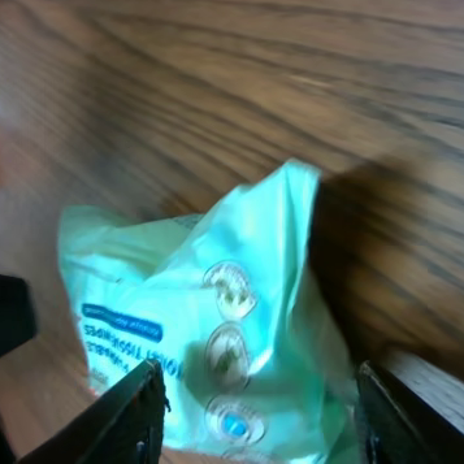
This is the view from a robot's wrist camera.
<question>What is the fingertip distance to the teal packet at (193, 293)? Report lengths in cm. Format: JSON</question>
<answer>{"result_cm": 2.5}</answer>
